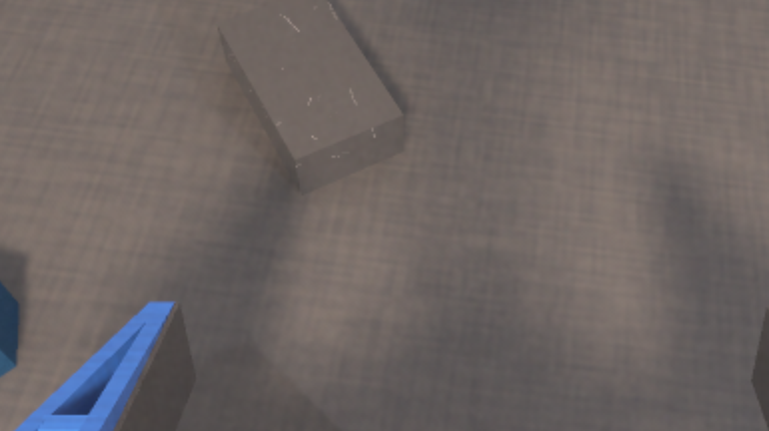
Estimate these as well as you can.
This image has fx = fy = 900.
- Is pixel x=630, y=410 left or right of the gripper, and by how much?
- Right: 40 mm
- Is pixel x=26, y=386 left or right of the gripper, and by how much?
- Left: 120 mm
- find the forward offset of pixel x=630, y=410 from the fingertips along the approach axis
- 65 mm
- How far is pixel x=630, y=410 displaced vertically from the end effector's aim, in the end effector frame?
- Down: 82 mm
